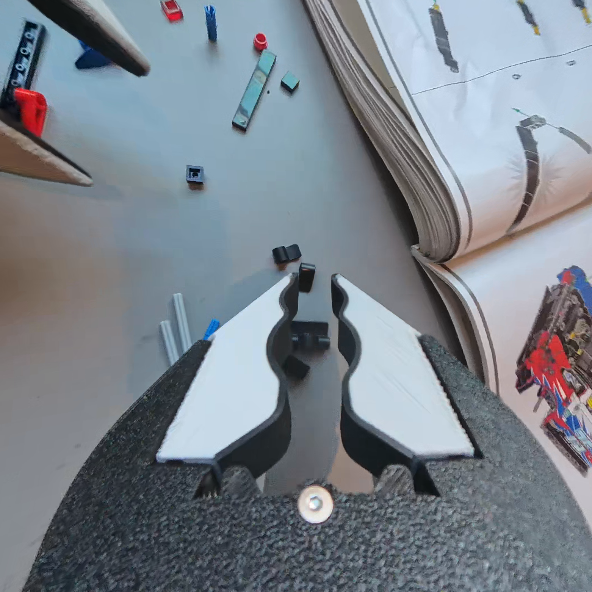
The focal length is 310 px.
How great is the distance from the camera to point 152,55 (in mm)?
169

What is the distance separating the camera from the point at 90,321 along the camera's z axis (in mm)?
151

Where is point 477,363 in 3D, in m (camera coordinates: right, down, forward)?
(0.110, 0.041, 0.174)

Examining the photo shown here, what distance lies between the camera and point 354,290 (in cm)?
12.0

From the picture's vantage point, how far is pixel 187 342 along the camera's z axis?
0.154 meters

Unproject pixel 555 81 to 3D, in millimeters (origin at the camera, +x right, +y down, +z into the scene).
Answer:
(143, -118, 163)

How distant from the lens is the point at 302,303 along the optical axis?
0.560ft

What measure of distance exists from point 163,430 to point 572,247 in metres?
0.228

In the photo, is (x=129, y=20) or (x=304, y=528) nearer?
(x=304, y=528)

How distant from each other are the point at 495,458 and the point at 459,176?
0.127m

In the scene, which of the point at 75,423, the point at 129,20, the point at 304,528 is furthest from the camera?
the point at 129,20

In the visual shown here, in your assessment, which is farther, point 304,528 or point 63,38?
point 63,38

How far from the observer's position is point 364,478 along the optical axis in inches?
6.57

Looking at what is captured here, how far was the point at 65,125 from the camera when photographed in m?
0.158

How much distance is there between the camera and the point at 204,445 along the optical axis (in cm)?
6.5

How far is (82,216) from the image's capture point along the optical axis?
0.510 ft

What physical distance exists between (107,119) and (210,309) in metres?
0.105

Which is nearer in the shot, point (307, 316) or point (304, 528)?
point (304, 528)

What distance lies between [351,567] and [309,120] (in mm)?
199

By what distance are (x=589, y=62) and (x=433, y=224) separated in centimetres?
13.7

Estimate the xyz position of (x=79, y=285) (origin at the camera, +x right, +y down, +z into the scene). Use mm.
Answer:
(-101, -4, 152)

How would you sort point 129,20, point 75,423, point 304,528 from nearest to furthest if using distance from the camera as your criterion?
point 304,528, point 75,423, point 129,20

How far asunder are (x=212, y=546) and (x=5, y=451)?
5.91 inches
